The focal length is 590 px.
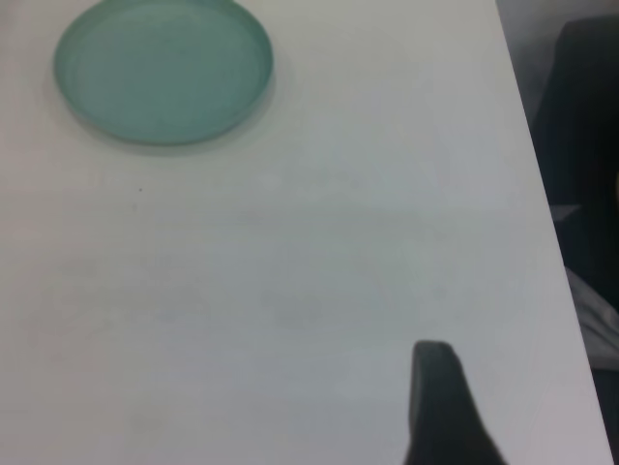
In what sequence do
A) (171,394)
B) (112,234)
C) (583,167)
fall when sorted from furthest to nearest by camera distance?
1. (583,167)
2. (112,234)
3. (171,394)

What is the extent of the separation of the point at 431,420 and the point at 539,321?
1.364ft

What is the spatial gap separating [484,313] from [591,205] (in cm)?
44.1

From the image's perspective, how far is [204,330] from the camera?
45.0 cm

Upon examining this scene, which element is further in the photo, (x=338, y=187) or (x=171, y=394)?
(x=338, y=187)

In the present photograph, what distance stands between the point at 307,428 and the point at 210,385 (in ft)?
0.251

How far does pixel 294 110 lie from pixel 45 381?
0.317 meters

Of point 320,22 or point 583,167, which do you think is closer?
point 320,22

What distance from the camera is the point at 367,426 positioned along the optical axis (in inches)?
16.66

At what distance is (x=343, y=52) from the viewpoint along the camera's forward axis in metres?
0.610

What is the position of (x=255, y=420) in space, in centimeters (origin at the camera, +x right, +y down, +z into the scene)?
(-3.4, 13.0, 42.0)

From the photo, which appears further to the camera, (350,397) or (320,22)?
(320,22)

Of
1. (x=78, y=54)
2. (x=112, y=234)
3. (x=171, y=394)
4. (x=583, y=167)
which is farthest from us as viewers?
(x=583, y=167)

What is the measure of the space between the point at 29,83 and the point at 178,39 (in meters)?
0.147

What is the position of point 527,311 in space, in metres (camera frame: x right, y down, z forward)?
(0.179, 0.059, 0.475)

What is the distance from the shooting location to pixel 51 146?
0.522m

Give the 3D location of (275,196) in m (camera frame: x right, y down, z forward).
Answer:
(-0.026, -0.036, 0.515)

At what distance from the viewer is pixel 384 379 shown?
1.447 feet

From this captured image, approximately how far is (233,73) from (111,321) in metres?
0.269

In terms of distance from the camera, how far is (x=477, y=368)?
44.9 cm

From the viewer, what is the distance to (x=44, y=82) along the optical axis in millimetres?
558

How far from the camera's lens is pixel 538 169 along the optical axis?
21.66 inches

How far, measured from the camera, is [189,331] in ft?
1.472
